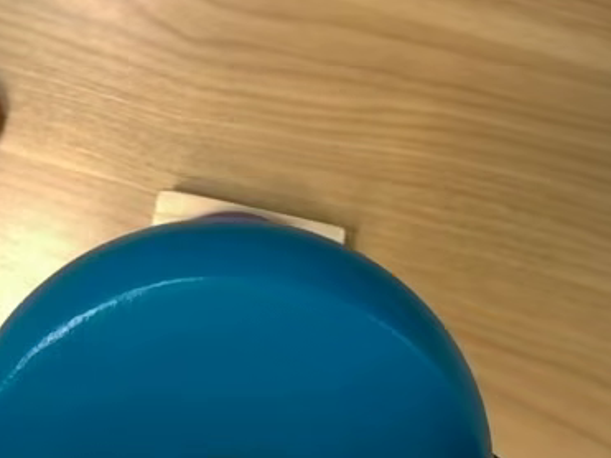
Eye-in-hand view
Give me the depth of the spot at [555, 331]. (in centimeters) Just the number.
31.0
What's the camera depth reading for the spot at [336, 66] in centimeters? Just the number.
30.0
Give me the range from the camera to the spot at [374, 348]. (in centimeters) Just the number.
6.8
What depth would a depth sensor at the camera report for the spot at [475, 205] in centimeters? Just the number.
30.6
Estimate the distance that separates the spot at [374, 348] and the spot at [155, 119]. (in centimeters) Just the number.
24.8
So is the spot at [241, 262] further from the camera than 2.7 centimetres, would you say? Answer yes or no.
Yes.
